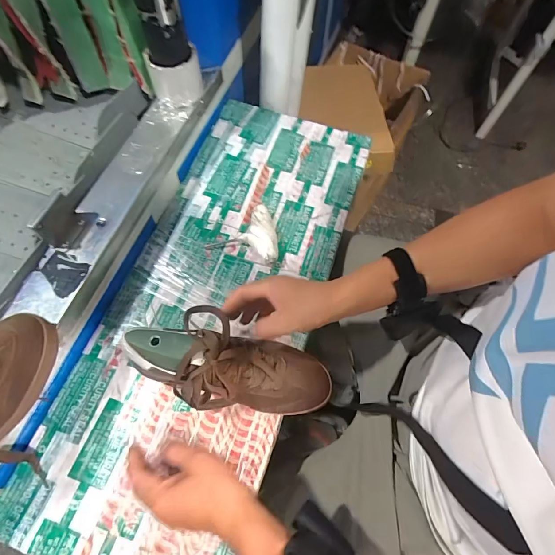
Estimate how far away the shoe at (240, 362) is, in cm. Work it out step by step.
Edge pixels: (137, 327), (309, 413)
True size across the line of sight ≈ 25.5 cm
Size in the image = √((309 − 137)² + (413 − 327)²) = 192 px
Focal length ≈ 350 px
Depth = focal length × true size ÷ size in the image = 350 × 25.5 ÷ 192 = 46.5 cm
